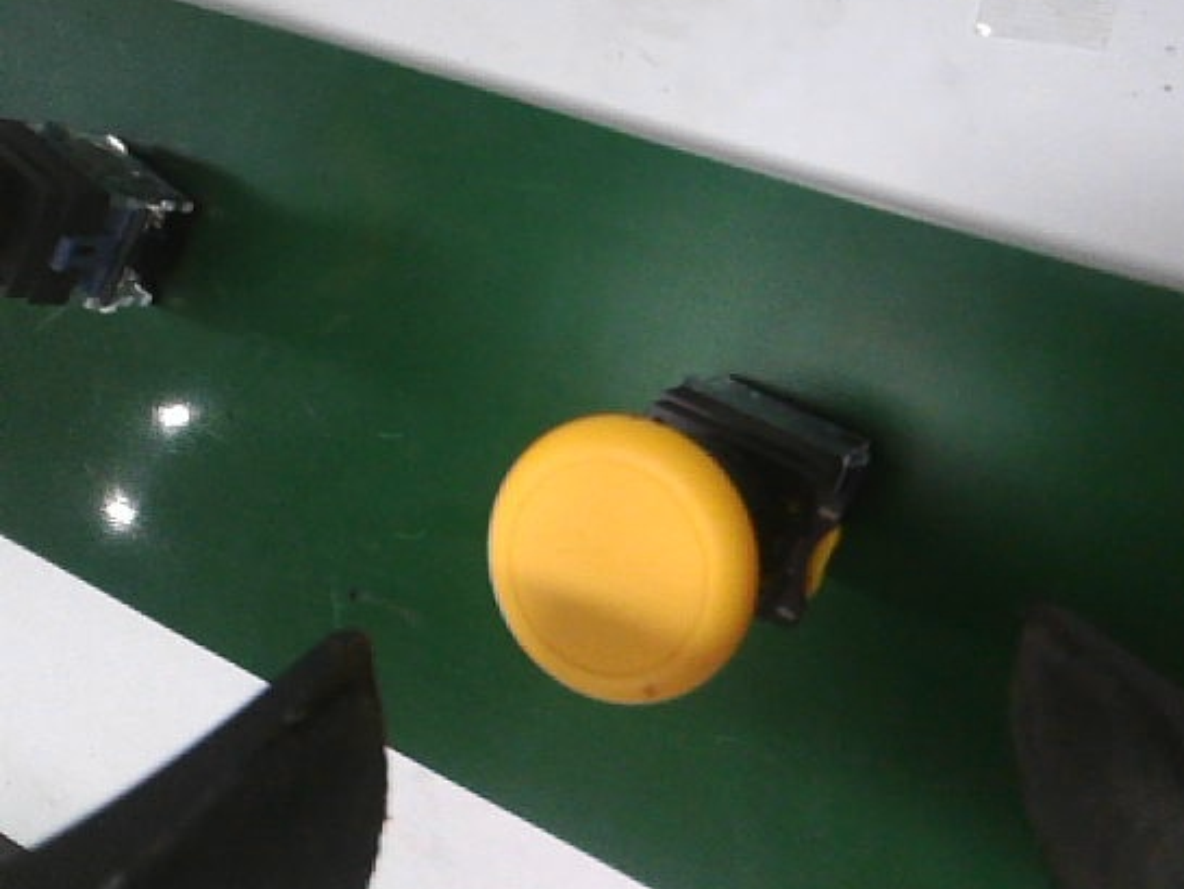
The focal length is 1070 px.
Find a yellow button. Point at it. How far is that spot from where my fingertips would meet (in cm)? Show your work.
Where the fingertips would meet: pixel (716, 705), depth ≈ 11.7 cm
Yellow button: pixel (620, 535), depth ≈ 14.6 cm
Forward = object depth - fingertip depth = 14.6 - 11.7 = 2.9 cm
Right of the fingertips ≈ -1.2 cm
Down from the fingertips ≈ -1.5 cm
Total distance = √(forward² + right² + down²) = √(2.9² + (-1.2)² + (-1.5)²) = 3.5 cm
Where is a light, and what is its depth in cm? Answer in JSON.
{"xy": [118, 511], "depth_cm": 28.4}
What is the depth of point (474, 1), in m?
0.292
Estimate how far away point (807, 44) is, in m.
0.263
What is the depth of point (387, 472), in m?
0.251
